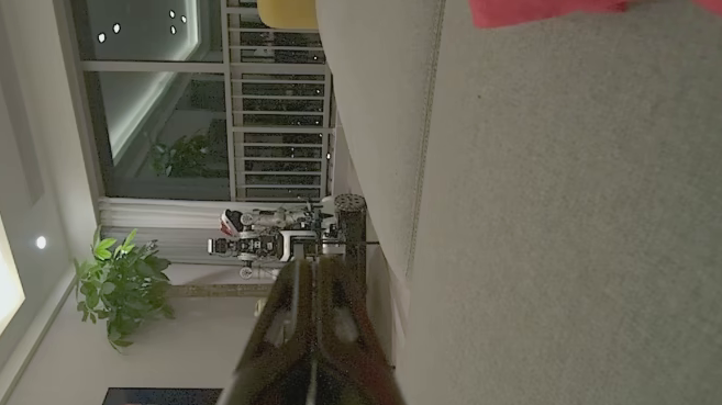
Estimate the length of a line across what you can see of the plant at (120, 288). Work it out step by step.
Physical span ≈ 72.9 cm
Opposite edges: (81, 314), (165, 260)
Apparent span = √((165 - 81)² + (314 - 260)²) = 100 px
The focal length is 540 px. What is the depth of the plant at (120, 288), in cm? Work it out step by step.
Depth = focal length × physical span / apparent span = 540 × 72.9 / 100 = 393.7 cm
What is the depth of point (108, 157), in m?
4.397
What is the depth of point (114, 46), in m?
3.985
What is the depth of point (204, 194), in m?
4.594
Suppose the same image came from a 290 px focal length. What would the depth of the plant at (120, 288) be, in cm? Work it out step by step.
Depth = focal length × physical span / apparent span = 290 × 72.9 / 100 = 211.4 cm
